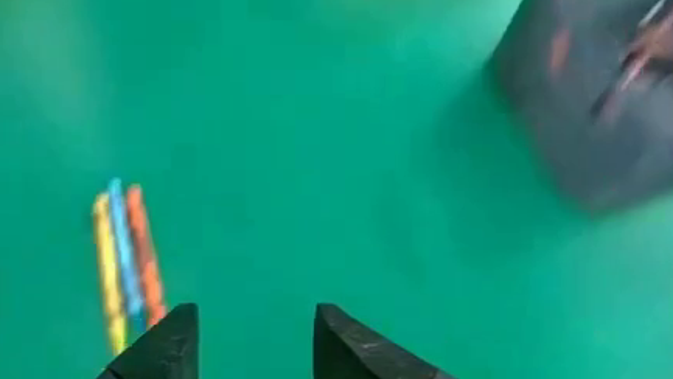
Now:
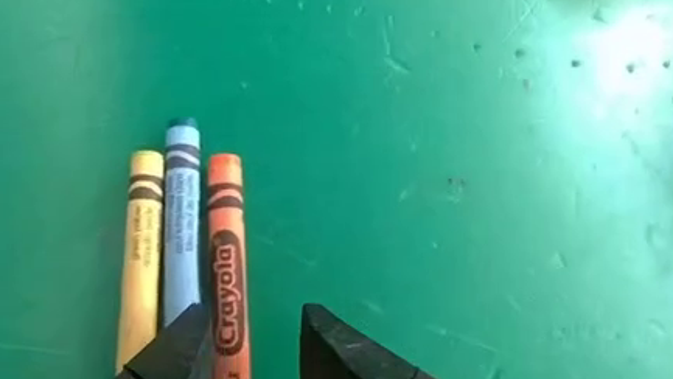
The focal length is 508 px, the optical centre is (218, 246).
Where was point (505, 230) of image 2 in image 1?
[265, 193]
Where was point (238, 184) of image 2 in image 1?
[139, 204]
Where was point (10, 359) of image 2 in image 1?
[65, 293]
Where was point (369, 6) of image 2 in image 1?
[190, 103]
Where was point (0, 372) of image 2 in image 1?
[63, 298]
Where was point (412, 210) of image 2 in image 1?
[220, 195]
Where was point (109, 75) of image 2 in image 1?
[78, 169]
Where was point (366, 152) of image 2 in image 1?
[196, 174]
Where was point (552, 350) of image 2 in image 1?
[290, 241]
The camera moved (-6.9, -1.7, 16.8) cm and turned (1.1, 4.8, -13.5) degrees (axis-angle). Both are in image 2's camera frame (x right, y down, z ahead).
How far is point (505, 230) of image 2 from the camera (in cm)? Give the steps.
In image 1: (265, 193)
Lens distortion: small
Without the rotation = (265, 193) rotated by (-1.1, -4.8, 13.5) degrees = (232, 210)
Parallax in x = 232 - 505 = -273 px
Pixels from centre = 232 - 218 = 14 px
Depth = (focal length * move right - pixels from centre * move ahead) / parallax = (508 * (-6.9) - 14 * 16.8) / (-273) = (-3505.2 - 235.2) / (-273) = -3740.4 / (-273) = 13.7 cm
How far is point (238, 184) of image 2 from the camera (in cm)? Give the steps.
In image 1: (139, 204)
Lens distortion: small
Without the rotation = (139, 204) rotated by (-1.1, -4.8, 13.5) degrees = (106, 191)
Parallax in x = 106 - 238 = -132 px
Pixels from centre = 106 - 218 = -112 px
Depth = (focal length * move right - pixels from centre * move ahead) / parallax = (508 * (-6.9) - (-112) * 16.8) / (-132) = (-3505.2 - (-1881.6)) / (-132) = -1623.6 / (-132) = 12.3 cm
